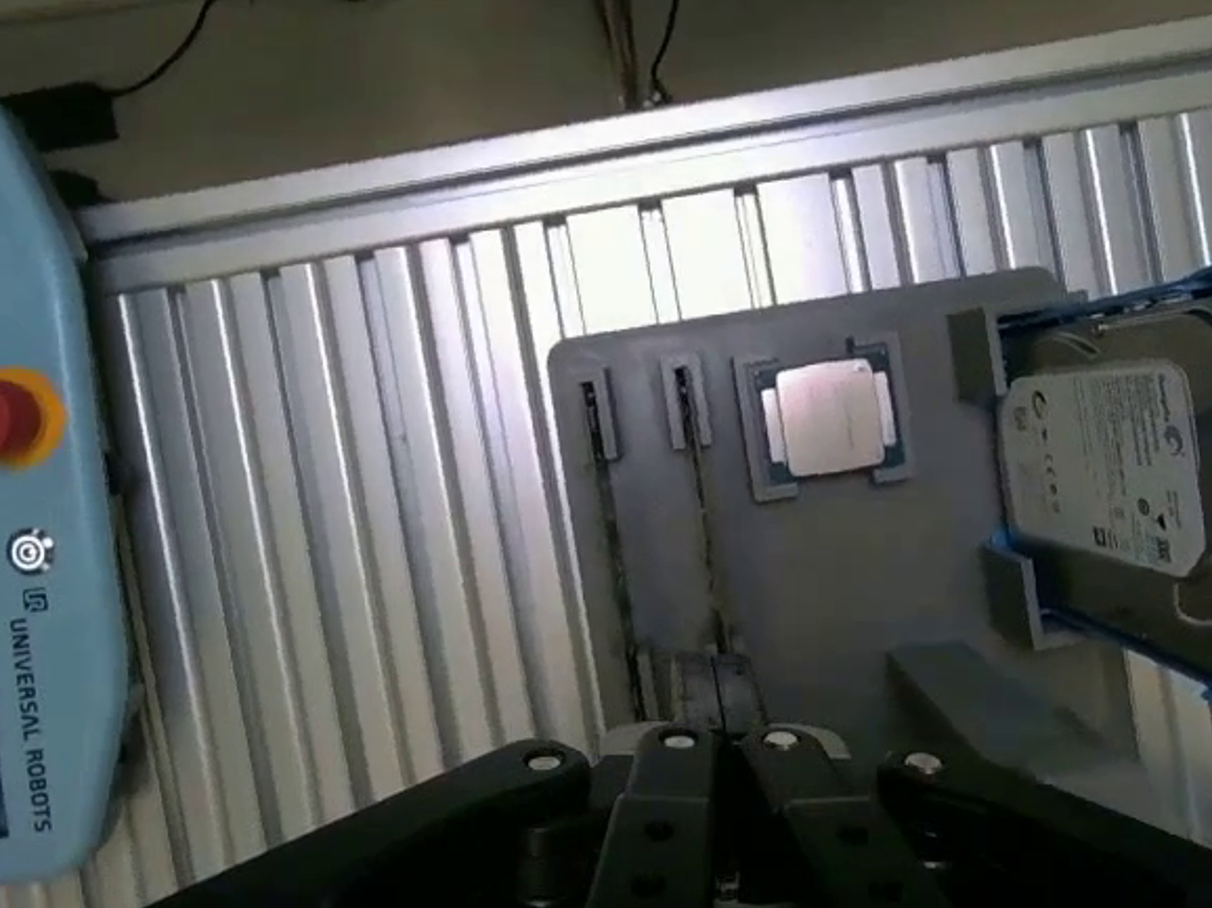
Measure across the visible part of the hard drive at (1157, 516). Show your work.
True span ~ 9.9 cm
Edge pixels: (1132, 310), (1176, 660)
Span in the image = sqrt((1176 - 1132)**2 + (660 - 310)**2) = 353 px
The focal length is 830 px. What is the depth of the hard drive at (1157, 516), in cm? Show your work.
Depth = focal length * true span / span in the image = 830 * 9.9 / 353 = 23.3 cm
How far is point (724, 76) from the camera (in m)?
1.17
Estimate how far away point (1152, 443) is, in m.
0.23
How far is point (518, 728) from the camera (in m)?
0.34
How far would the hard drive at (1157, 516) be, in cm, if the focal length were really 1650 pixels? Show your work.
Depth = focal length * true span / span in the image = 1650 * 9.9 / 353 = 46.3 cm
